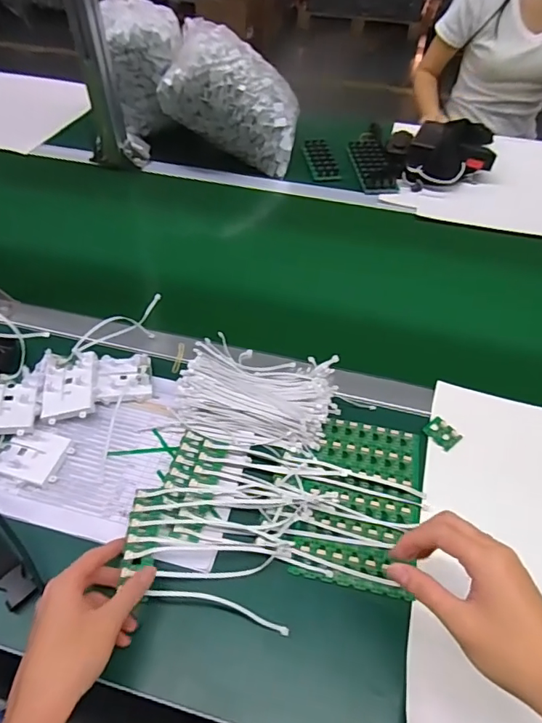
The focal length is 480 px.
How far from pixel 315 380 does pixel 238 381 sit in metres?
0.093

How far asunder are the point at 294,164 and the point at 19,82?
2.243ft

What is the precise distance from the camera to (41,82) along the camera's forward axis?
1.123m

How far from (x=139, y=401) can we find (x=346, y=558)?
0.961 feet

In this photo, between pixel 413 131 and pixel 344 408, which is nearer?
pixel 344 408

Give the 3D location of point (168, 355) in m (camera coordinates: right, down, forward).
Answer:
(-0.132, -0.008, 0.622)

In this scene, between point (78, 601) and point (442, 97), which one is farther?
point (442, 97)

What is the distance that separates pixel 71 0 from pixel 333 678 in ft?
3.051

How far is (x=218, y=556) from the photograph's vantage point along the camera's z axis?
0.471 meters

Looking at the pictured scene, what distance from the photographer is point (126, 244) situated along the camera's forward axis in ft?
3.651

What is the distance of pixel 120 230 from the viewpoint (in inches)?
42.92

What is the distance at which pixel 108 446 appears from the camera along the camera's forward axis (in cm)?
53.5

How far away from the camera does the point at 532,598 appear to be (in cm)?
32.7

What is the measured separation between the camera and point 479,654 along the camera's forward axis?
314 millimetres

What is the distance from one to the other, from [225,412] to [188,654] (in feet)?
0.800

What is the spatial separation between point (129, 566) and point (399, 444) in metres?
0.314

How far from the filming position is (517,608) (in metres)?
0.316

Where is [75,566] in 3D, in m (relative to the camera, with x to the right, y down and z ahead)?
(-0.165, 0.172, 0.404)

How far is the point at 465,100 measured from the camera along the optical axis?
4.065 feet

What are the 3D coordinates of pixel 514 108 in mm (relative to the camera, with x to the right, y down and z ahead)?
(612, -638, 1208)

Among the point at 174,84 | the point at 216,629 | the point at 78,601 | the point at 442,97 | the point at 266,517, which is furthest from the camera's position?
the point at 442,97

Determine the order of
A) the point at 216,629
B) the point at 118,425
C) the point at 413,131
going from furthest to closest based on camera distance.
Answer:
the point at 413,131 > the point at 118,425 > the point at 216,629

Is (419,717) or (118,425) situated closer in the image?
(419,717)
